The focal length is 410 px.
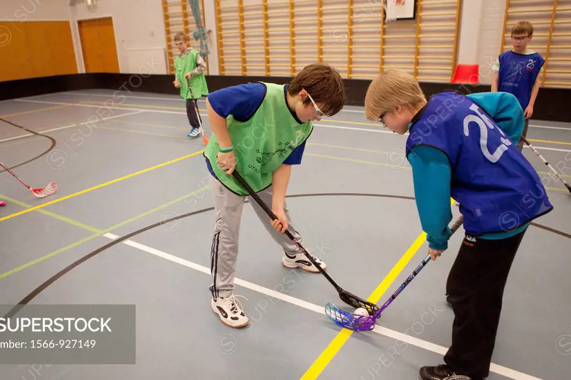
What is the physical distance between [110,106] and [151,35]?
346 cm

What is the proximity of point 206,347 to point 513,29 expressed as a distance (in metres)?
4.09

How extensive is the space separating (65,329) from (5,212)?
2.52 m

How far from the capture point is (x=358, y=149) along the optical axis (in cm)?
614

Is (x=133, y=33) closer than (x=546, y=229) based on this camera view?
No

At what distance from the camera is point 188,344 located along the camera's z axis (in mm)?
2347

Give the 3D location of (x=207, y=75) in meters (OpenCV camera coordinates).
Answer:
(-2.33, -3.44, 12.15)

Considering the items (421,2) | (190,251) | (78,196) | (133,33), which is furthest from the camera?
(133,33)

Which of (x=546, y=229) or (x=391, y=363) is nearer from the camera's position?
(x=391, y=363)

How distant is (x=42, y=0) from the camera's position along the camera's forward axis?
1416 centimetres

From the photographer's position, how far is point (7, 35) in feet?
43.3

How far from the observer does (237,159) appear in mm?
2292

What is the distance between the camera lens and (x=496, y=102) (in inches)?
70.6

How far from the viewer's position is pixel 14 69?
13.5 m

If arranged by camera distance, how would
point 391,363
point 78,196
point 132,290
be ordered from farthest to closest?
point 78,196 > point 132,290 > point 391,363

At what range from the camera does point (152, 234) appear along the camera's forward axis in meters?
3.69

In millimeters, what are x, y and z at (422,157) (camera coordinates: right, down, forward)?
(533, -128, 1606)

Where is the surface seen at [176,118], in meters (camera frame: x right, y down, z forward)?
(-2.45, -1.62, 9.13)

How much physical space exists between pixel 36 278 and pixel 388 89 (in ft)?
9.53

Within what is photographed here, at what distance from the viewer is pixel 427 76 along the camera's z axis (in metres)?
9.00

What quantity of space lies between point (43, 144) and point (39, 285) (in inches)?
203

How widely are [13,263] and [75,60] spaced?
1453cm

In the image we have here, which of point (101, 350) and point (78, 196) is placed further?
point (78, 196)
